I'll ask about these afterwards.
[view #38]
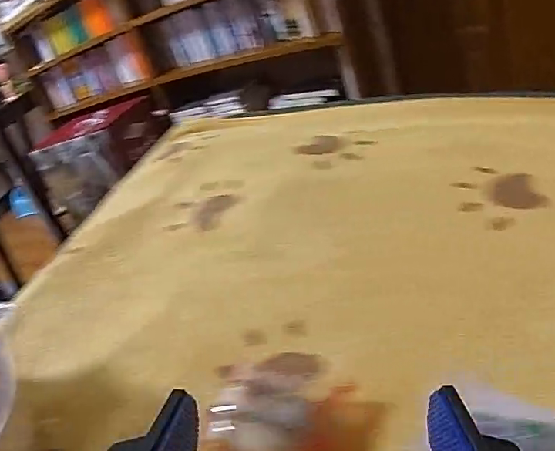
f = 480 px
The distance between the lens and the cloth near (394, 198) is 0.33 metres.
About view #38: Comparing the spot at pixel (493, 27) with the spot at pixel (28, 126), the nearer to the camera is the spot at pixel (493, 27).
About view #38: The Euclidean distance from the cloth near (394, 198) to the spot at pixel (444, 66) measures 1.43 metres.
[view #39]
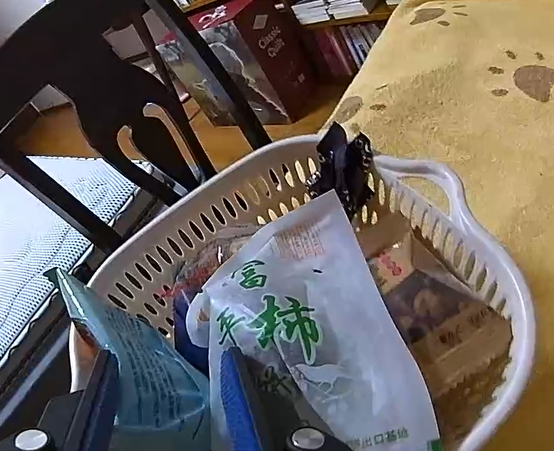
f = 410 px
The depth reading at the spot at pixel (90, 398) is 0.08 metres.
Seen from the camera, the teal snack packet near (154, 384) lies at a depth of 0.12 metres.
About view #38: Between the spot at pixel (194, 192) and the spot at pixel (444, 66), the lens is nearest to the spot at pixel (194, 192).
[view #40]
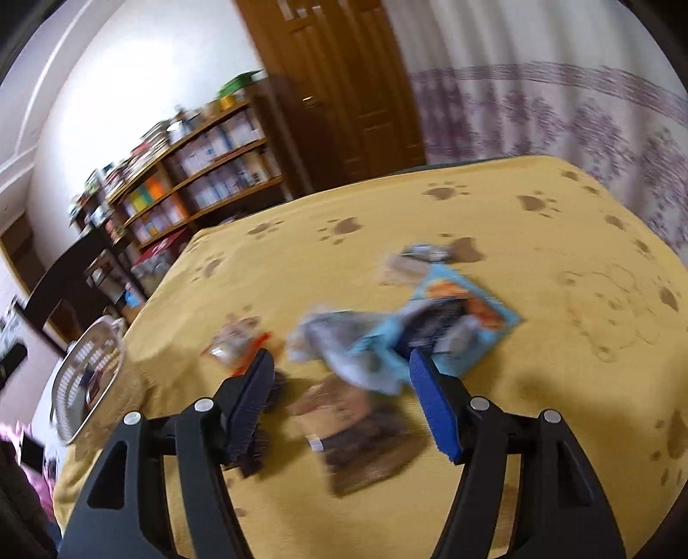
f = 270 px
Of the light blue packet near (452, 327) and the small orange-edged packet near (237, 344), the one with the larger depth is the small orange-edged packet.
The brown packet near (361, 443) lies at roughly 0.14 metres from the camera.
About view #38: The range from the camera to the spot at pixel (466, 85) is 1.55 metres.
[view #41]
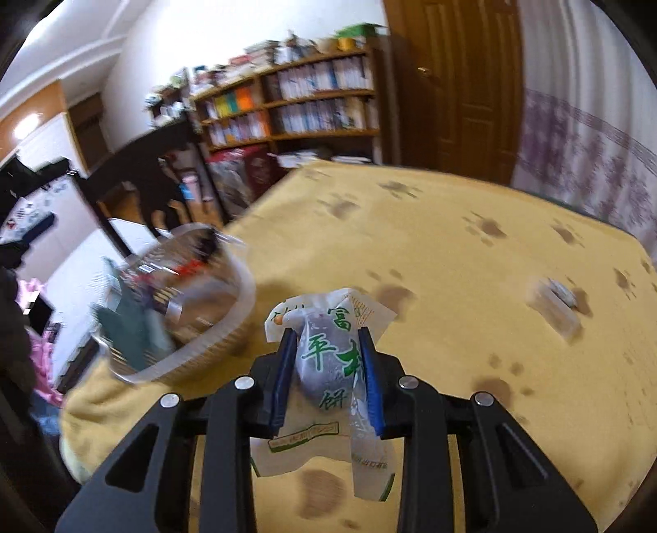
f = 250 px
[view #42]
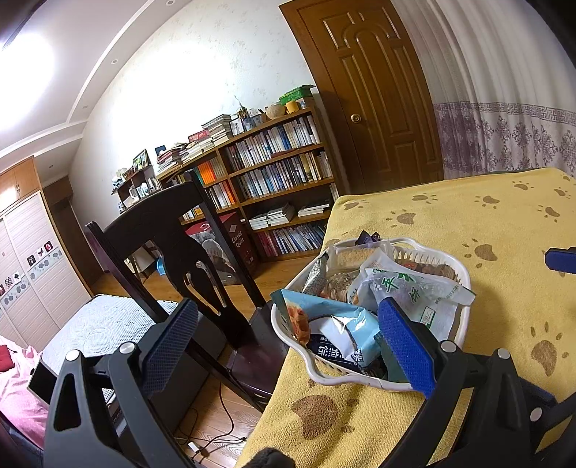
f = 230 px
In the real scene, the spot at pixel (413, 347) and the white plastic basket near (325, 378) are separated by 0.07 metres, point to point.
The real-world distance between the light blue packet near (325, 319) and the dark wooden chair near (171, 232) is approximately 0.53 metres.
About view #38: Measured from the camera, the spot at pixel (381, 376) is 0.22 metres away.
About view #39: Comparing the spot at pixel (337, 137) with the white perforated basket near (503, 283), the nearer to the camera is the white perforated basket near (503, 283).
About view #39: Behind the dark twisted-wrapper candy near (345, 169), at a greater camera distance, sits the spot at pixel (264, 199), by 0.03 metres.
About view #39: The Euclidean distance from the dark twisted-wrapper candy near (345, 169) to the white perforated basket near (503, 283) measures 0.08 metres.
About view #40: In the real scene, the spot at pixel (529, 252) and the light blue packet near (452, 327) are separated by 0.15 metres, point to point.
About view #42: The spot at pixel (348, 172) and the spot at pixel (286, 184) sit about 0.50 metres from each other.
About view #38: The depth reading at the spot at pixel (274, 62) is 1.74 metres.
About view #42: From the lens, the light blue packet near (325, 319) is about 0.15 metres away.
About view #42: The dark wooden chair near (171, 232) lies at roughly 0.55 metres from the camera.
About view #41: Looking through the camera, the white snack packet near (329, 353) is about 0.10 metres away.
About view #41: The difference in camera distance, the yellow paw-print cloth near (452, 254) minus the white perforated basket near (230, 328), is 0.10 metres.
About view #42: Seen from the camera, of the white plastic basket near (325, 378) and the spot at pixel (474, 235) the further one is the spot at pixel (474, 235).
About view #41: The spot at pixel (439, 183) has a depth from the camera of 0.40 metres.
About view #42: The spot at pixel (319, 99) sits 1.48 metres from the camera.
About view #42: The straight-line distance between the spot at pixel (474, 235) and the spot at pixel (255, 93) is 1.82 metres.
